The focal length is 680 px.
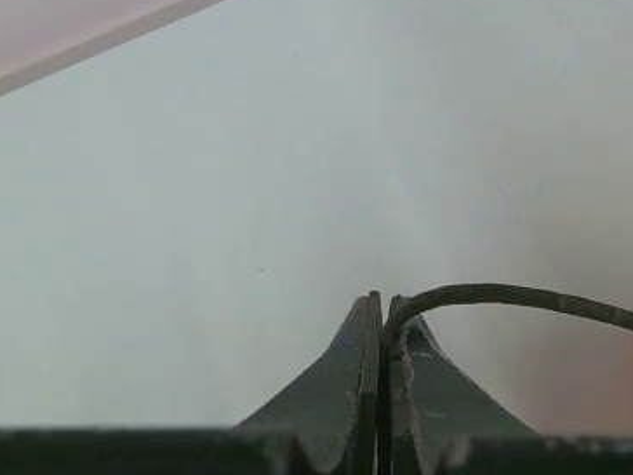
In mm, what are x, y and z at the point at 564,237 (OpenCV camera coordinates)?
(161, 0, 427)

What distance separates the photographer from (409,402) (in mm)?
86

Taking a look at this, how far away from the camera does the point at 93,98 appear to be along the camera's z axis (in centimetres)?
57.1

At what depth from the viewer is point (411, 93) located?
0.49 m

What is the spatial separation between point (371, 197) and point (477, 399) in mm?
389

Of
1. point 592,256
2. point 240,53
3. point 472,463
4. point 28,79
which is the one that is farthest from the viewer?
point 28,79

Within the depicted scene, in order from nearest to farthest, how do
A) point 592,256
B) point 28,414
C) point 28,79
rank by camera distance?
point 592,256 < point 28,414 < point 28,79

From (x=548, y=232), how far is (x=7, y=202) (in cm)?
41.1

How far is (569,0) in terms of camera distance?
1.593 ft

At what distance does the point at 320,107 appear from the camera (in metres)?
0.51

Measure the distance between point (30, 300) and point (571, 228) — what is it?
1.273 ft

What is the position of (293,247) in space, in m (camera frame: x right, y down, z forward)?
(-0.015, 0.007, 0.477)

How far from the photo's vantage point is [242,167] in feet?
1.67

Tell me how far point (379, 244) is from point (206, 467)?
428 mm

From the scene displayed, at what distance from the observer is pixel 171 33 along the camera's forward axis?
57.4 centimetres

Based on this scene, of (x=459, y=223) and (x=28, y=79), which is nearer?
(x=459, y=223)

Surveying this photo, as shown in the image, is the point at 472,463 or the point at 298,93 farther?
the point at 298,93

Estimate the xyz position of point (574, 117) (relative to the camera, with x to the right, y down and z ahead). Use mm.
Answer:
(179, -83, 453)

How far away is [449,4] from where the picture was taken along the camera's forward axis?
1.679 ft

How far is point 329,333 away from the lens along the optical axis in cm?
44.9

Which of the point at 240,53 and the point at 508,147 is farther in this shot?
the point at 240,53

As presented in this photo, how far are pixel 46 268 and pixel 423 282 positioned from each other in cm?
28.2

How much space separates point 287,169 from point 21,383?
239 mm
